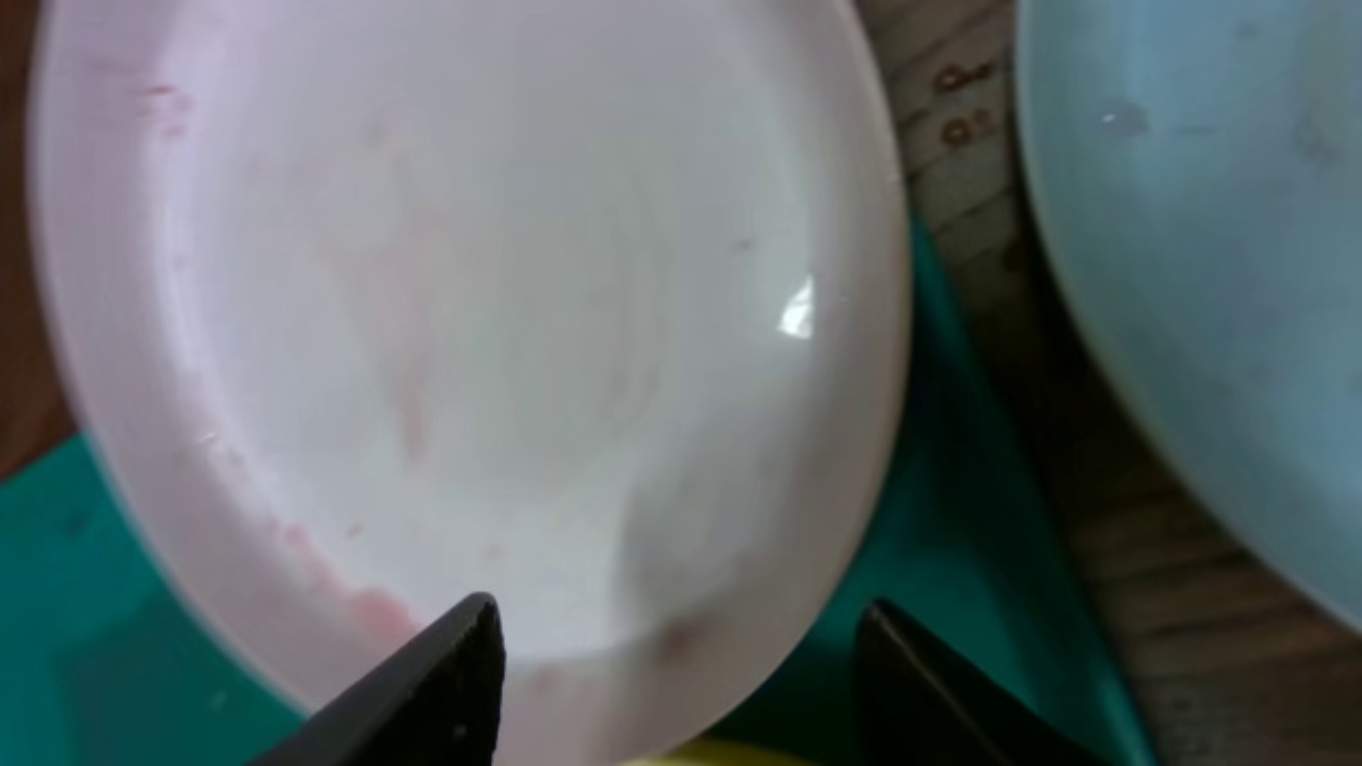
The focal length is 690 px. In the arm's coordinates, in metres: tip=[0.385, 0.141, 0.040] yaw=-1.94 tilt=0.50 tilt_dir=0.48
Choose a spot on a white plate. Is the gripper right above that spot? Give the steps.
White plate: at (475, 267)
Spot straight below the gripper: (755, 541)
Gap right in the picture ≈ -0.062 m
Gap up in the picture ≈ 0.053 m
Picture right, in the arm's axes = (cos(yaw), sin(yaw)) = (cos(-1.94), sin(-1.94)) = (-0.361, -0.933)
Picture up, in the arm's axes = (-sin(yaw), cos(yaw)) = (0.933, -0.361)
Move = gap right × picture right + gap up × picture up = -0.062 × (-0.361, -0.933) + 0.053 × (0.933, -0.361) = (0.072, 0.039) m
Goal = tip + move = (0.385, 0.141) + (0.072, 0.039) = (0.457, 0.180) m
Distance to move = √(0.072² + 0.039²) = 0.082 m
Lined up (within 0.02 m)? 0.082 ≥ 0.02, so no
